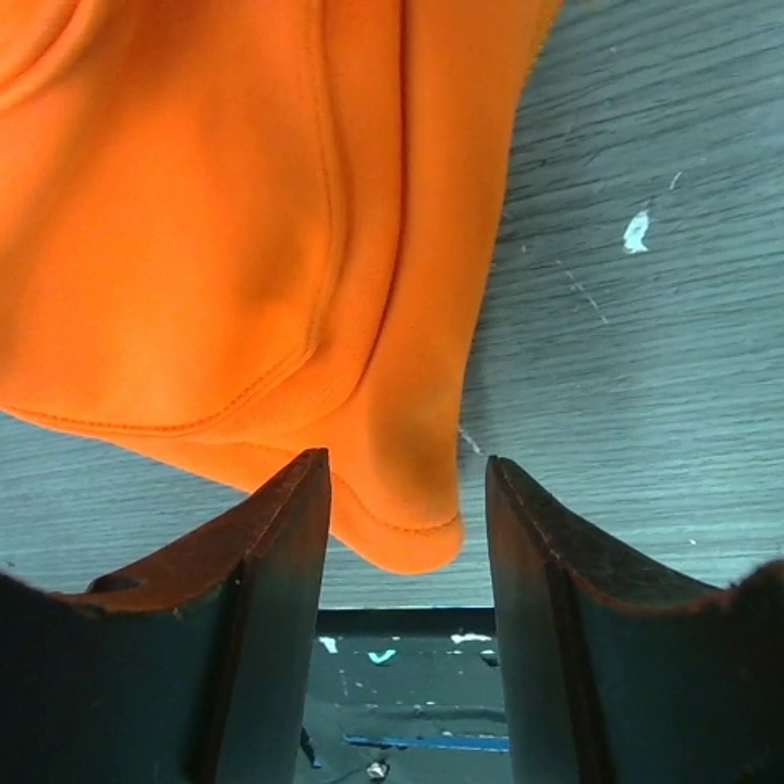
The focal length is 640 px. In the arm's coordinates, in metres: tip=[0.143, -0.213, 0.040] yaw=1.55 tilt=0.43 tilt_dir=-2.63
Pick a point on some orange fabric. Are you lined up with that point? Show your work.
Orange fabric: pixel (193, 227)
Going straight down, the gripper lands at: (409, 454)
Offset right in the image ≈ -0.048 m
Offset up in the image ≈ 0.051 m
Image right, in the arm's axes = (cos(yaw), sin(yaw)) = (cos(1.55), sin(1.55)) = (0.021, 1.000)
Image up, in the arm's axes = (-sin(yaw), cos(yaw)) = (-1.000, 0.021)
Move = offset right * image right + offset up * image up = -0.048 * (0.021, 1.000) + 0.051 * (-1.000, 0.021) = (-0.052, -0.047) m
Goal = tip + move = (0.143, -0.213) + (-0.052, -0.047) = (0.091, -0.260) m
Length of the move = sqrt((-0.052)^2 + (-0.047)^2) = 0.070 m
Lined up (within 0.02 m)? 0.070 >= 0.02, so no
